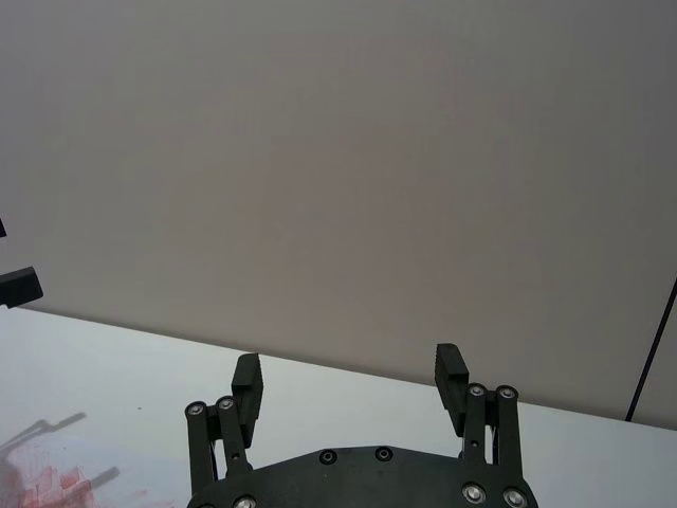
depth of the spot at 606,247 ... 33 centimeters
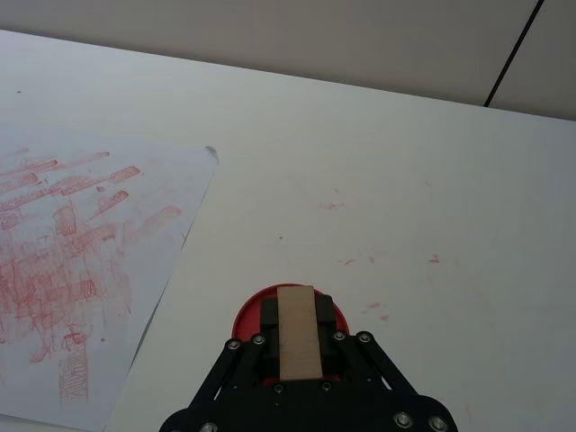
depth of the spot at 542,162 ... 31 centimeters
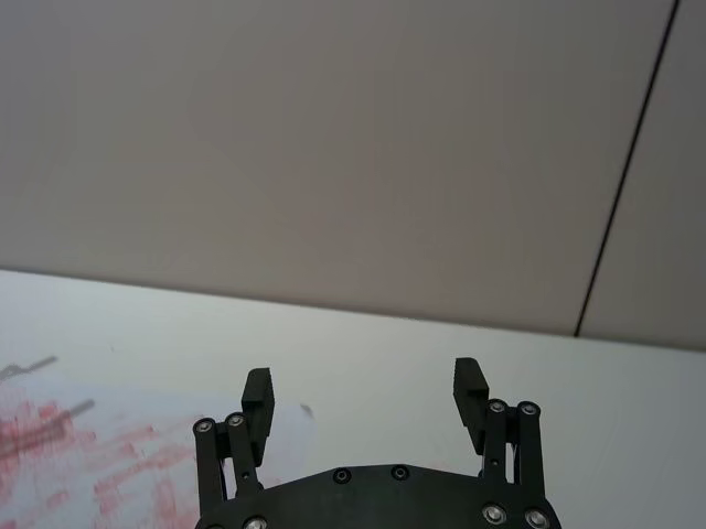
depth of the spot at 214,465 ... 14 centimeters
